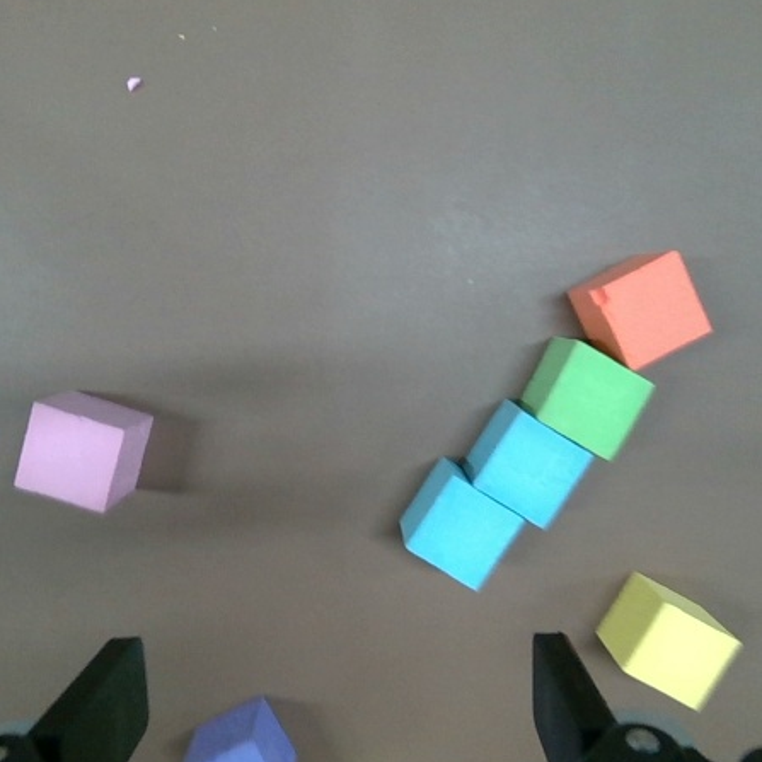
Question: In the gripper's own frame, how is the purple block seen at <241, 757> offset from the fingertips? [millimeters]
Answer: In the gripper's own frame, the offset from the fingertips to the purple block seen at <241, 757> is 88 mm left, 224 mm down and 276 mm forward.

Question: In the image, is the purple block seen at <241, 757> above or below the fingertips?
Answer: The purple block seen at <241, 757> appears below the fingertips in the image.

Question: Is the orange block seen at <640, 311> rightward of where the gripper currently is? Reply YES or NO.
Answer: YES.

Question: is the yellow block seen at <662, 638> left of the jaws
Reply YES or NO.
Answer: NO.

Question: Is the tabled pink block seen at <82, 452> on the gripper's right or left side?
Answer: Left.

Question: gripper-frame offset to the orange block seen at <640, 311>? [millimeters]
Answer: The hand-frame displacement from the fingertips to the orange block seen at <640, 311> is 180 mm right, 88 mm up and 274 mm forward.

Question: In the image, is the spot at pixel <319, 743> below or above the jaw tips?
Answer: The spot at pixel <319, 743> appears below the jaw tips in the image.

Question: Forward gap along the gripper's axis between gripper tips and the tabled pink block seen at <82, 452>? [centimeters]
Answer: About 26.7 cm along the axis.

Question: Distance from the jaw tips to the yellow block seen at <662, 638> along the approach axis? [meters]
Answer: Approx. 0.280 m.

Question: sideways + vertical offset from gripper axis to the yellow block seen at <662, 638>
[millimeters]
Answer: Move the gripper 208 mm right and 139 mm down.

